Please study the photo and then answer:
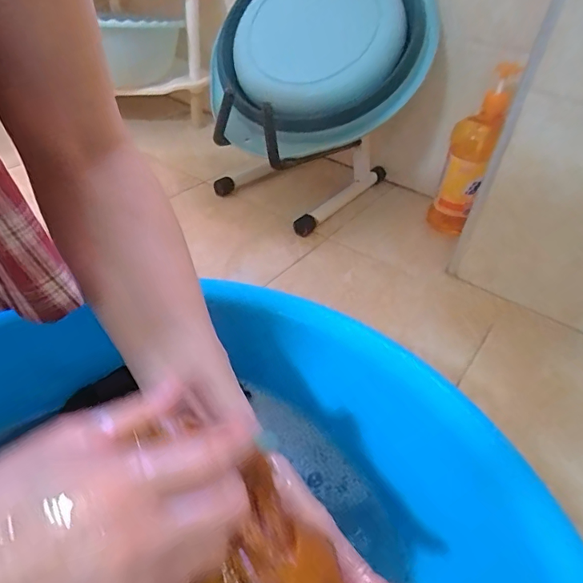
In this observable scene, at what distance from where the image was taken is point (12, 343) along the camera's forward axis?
359mm

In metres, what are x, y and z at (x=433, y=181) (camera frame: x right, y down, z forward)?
(0.263, -0.204, 0.823)

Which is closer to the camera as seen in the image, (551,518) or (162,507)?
(162,507)

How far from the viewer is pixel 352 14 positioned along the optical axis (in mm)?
706

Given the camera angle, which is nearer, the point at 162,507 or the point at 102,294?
the point at 162,507

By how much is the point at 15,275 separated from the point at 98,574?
0.152 metres

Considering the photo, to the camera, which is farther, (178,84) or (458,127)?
(178,84)

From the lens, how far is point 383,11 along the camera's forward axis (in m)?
0.687

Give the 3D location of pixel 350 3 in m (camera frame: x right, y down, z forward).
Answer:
(0.094, -0.458, 0.708)

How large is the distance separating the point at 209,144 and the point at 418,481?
3.151 ft

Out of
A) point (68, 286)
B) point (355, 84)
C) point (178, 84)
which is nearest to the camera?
point (68, 286)

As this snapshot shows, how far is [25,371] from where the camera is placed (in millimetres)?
361

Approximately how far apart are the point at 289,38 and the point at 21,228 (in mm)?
658

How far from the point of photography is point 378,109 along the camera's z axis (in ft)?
2.261

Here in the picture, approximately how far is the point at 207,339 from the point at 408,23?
62.3 centimetres

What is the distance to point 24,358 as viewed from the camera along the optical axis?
36.2 cm

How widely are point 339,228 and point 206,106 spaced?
0.516 metres

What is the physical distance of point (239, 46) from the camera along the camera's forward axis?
74.3 cm

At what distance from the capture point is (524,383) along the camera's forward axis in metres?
0.561

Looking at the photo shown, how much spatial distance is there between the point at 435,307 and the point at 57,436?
57.7cm

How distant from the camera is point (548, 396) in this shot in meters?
0.539

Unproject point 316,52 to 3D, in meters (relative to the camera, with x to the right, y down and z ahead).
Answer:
(0.041, -0.391, 0.729)

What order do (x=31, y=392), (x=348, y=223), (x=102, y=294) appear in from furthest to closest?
(x=348, y=223) → (x=31, y=392) → (x=102, y=294)
